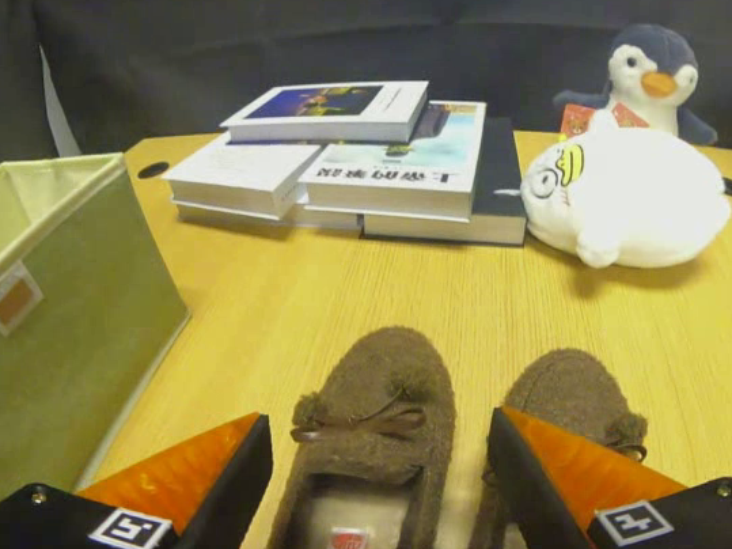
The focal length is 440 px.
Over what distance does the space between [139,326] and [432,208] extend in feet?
0.894

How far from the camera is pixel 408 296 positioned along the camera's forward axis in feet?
1.195

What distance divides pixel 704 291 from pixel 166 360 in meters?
0.468

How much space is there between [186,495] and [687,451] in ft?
0.955

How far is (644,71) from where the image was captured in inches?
13.37

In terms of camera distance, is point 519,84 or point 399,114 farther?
point 519,84

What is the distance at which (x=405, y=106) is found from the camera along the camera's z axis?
468 mm

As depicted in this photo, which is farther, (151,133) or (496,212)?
(151,133)

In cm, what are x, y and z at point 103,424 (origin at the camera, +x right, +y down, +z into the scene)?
(-19.7, 13.2, 27.7)

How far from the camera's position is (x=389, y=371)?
231mm

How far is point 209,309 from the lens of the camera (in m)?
0.380

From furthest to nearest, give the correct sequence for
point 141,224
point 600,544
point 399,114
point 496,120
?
point 496,120, point 399,114, point 141,224, point 600,544

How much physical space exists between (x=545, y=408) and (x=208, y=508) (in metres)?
0.176

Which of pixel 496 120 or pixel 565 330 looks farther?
pixel 496 120

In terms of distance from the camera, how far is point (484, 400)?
28.2 centimetres

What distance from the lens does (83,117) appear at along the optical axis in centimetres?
82.9

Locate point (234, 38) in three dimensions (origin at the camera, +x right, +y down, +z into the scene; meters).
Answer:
(-0.240, -0.474, 0.663)

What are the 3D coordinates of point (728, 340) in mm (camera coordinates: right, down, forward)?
(290, 68, 268)

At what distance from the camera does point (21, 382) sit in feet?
0.666

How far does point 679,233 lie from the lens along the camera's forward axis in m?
0.295

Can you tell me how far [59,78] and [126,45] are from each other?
9.53 inches

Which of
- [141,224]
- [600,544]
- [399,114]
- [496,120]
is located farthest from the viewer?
[496,120]

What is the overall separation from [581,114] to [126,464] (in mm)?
563
